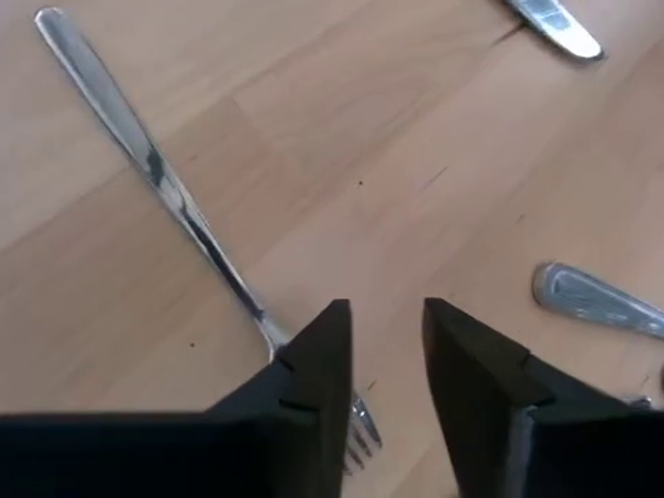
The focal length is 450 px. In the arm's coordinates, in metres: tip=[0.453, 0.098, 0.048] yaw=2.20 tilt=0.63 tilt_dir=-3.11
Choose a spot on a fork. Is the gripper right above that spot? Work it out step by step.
Fork: pixel (85, 68)
Going straight down, the gripper lands at: (318, 321)
Offset right in the picture ≈ -0.075 m
Offset up in the picture ≈ 0.073 m
Picture right, in the arm's axes = (cos(yaw), sin(yaw)) = (cos(2.20), sin(2.20)) = (-0.589, 0.808)
Picture up, in the arm's axes = (-sin(yaw), cos(yaw)) = (-0.808, -0.589)
Move = offset right · picture right + offset up · picture up = -0.075 · (-0.589, 0.808) + 0.073 · (-0.808, -0.589) = (-0.015, -0.104) m
New position = tip + move = (0.453, 0.098) + (-0.015, -0.104) = (0.438, -0.006) m
Distance to move = √((-0.015)² + (-0.104)²) = 0.105 m
Lined up (within 0.02 m)? 0.105 ≥ 0.02, so no
